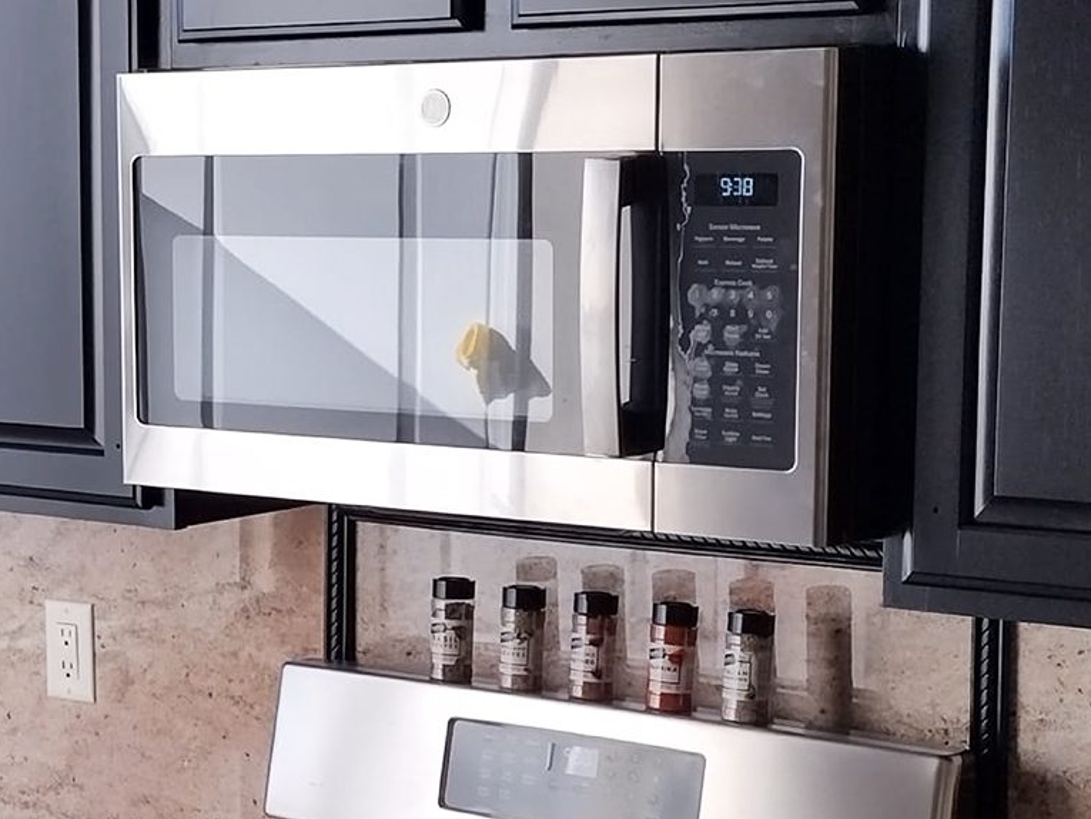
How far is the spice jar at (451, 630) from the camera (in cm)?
203.7
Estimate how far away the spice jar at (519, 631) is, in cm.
199.3
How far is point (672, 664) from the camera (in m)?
1.904
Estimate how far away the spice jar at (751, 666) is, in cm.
186.0
